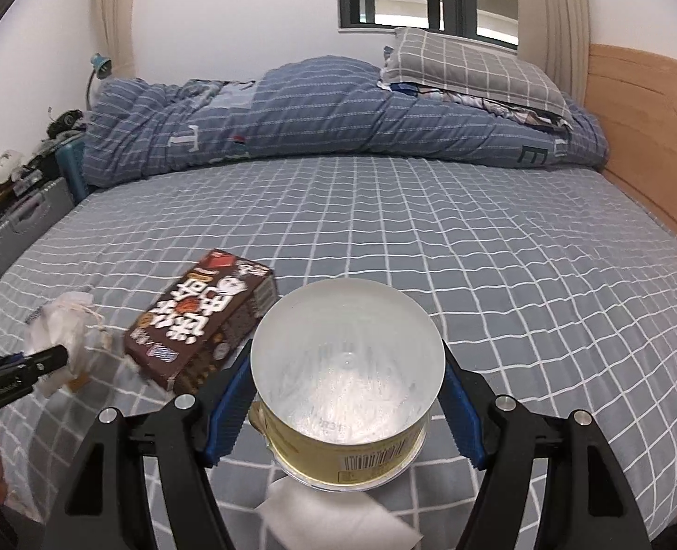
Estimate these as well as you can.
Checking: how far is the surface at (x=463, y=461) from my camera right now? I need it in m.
0.167 meters

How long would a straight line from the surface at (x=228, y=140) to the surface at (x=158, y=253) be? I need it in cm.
48.9 centimeters

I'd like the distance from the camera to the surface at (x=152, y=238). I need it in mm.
466 millimeters

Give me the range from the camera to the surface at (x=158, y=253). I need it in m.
0.419 meters

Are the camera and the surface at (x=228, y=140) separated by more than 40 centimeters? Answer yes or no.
Yes

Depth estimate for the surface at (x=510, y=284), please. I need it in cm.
31.8 centimeters

